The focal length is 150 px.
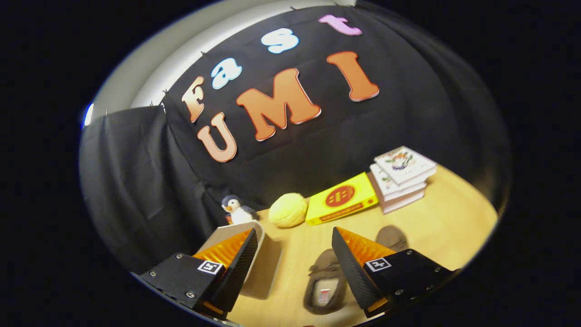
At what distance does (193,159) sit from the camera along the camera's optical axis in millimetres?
910

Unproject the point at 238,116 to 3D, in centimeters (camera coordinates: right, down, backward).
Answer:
(-31.2, -33.4, -72.7)

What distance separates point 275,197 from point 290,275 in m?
0.603

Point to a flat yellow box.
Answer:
[341,200]

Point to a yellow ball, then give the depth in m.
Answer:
(288, 210), 0.538 m

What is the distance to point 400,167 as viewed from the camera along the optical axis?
0.442 meters

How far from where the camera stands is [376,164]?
61.1 cm

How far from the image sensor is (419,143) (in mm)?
588

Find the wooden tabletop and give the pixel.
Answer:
[445,222]

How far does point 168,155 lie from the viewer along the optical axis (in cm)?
80.8

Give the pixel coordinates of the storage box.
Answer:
(263, 268)

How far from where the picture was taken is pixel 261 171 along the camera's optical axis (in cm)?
84.0

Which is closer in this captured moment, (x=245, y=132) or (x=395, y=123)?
(x=395, y=123)

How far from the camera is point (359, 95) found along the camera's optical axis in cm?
57.7

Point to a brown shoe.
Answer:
[324,284]

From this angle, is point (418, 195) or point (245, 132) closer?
point (418, 195)

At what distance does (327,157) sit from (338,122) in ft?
0.672

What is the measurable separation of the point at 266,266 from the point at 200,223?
0.816 meters

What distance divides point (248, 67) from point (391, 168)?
888 mm

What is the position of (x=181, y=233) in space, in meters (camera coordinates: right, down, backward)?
(-0.750, 0.487, -0.674)

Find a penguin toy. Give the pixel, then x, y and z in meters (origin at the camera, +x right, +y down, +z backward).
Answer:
(236, 209), at (-0.282, 0.220, -0.654)

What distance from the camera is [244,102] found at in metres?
0.684
